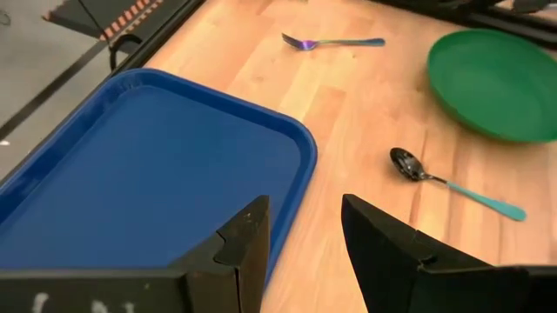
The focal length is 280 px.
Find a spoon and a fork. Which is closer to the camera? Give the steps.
Spoon: at (406, 163), depth ≈ 40.1 cm
Fork: at (305, 44), depth ≈ 53.3 cm
Comparison: 40.1 < 53.3
Closer: spoon
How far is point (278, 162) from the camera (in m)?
0.414
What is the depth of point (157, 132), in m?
0.430
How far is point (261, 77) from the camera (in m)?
0.494
